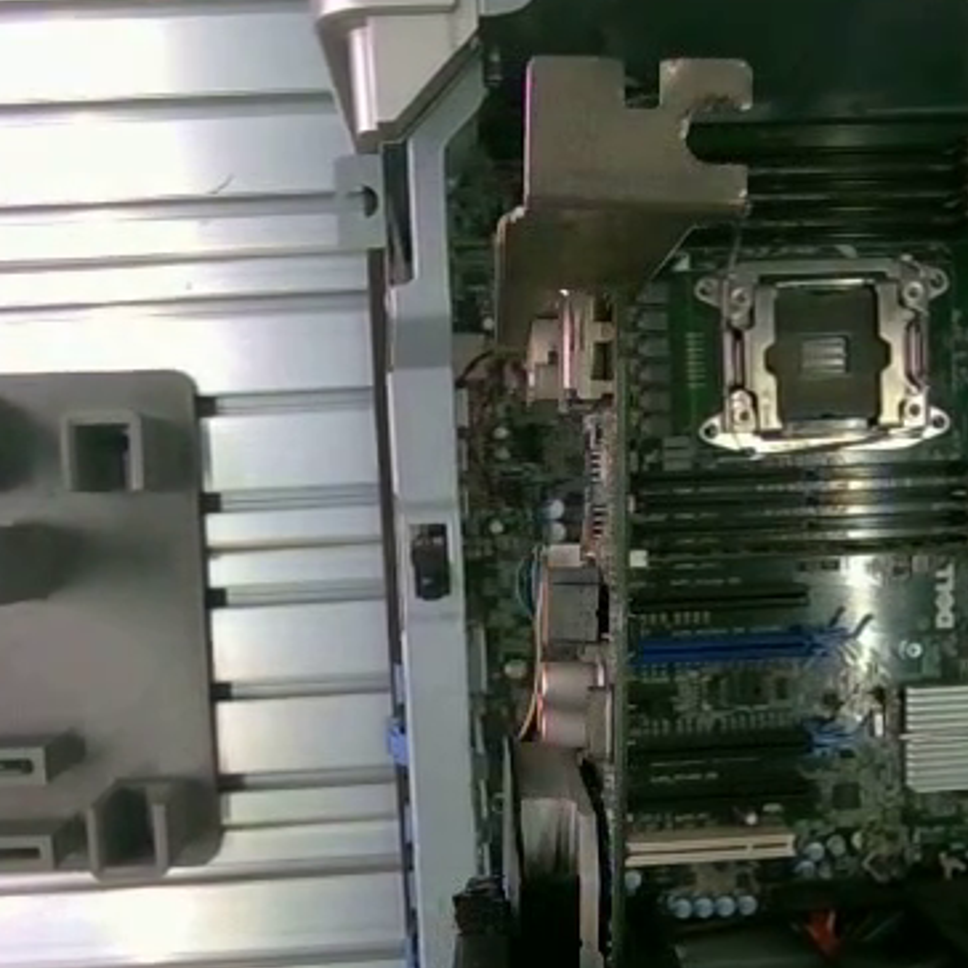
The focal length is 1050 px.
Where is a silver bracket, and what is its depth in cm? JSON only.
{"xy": [612, 179], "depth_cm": 11.6}
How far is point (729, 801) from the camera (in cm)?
43.5
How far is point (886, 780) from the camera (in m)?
0.439
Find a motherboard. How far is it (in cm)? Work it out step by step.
Location: (815, 557)
Endpoints: (806, 153), (827, 887)
Span in the image = sqrt((827 - 806)^2 + (887 - 153)^2) = 734 px
Actual span ≈ 29.7 cm
Distance from the camera = focal length * actual span / span in the image = 1050 * 29.7 / 734 = 42.5 cm
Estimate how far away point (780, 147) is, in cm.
40.9
